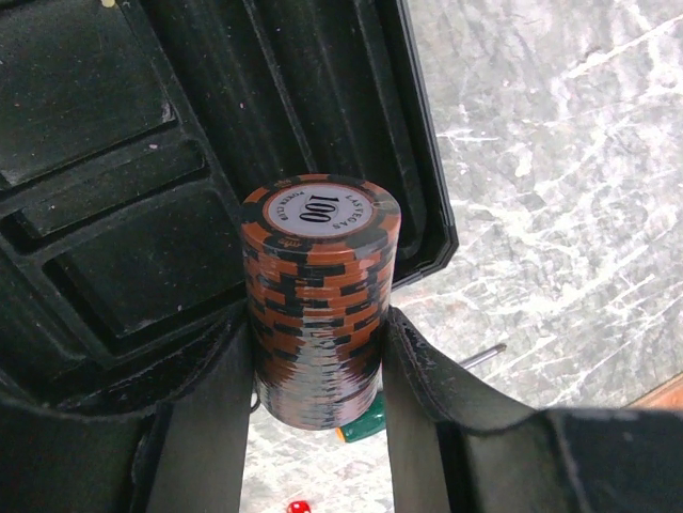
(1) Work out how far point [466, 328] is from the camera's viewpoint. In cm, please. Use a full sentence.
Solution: The distance from the camera to point [466, 328] comes out to 38.0 centimetres.
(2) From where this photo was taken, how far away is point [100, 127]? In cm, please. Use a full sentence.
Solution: The distance from the camera to point [100, 127] is 22.1 centimetres.
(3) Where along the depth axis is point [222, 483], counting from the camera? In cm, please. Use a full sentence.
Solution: Point [222, 483] has a depth from the camera of 8.6 centimetres.
